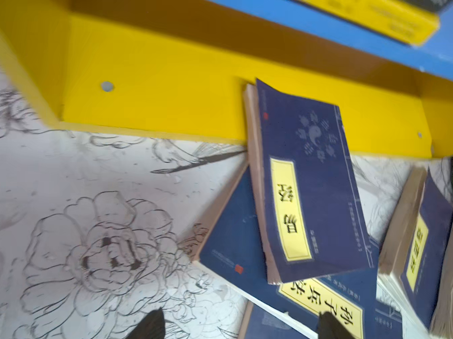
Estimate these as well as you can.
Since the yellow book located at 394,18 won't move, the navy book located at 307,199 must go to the right in the image to meet it.
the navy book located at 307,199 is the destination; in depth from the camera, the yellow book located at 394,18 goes farther
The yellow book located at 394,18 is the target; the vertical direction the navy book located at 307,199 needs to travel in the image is up.
